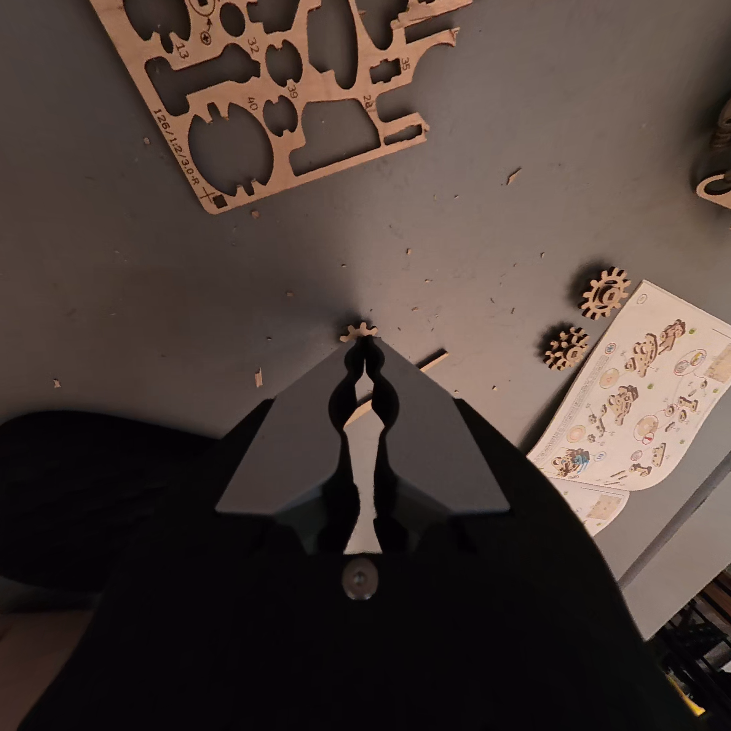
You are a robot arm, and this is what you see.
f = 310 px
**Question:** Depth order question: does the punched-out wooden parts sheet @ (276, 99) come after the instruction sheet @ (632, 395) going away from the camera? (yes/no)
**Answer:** No.

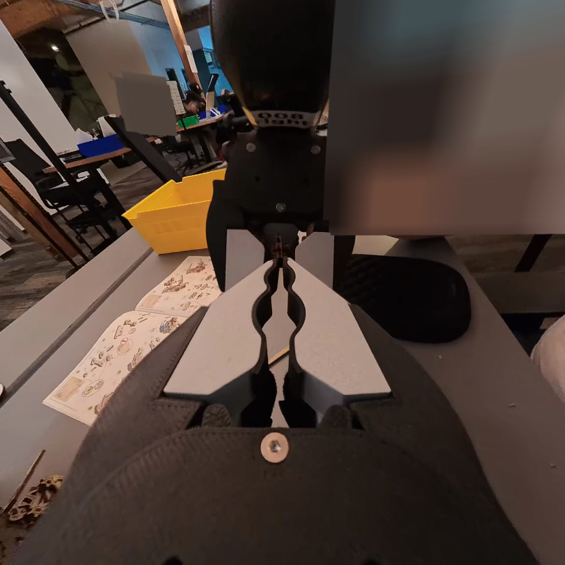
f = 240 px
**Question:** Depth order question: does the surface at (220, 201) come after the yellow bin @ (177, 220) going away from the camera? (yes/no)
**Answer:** No.

